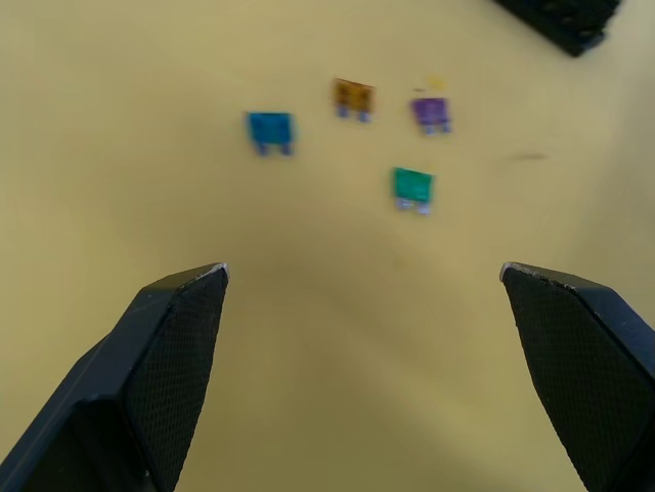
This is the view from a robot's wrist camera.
Query: What's the range from the camera to pixel (386, 215)? Report lengths in meters.
Result: 0.175 m
Query: Give the depth of pixel (406, 108) relative to the camera. Report lengths in meters.
Result: 0.203 m
Query: Which one's further back, pixel (264, 135) or pixel (408, 121)?
Result: pixel (408, 121)
Query: Is it pixel (432, 128) or pixel (541, 381) that's closer to the camera?
Result: pixel (541, 381)
Query: Please tell me the depth of pixel (382, 176) as seen from the camera. Report lengths in meters.
Result: 0.183 m
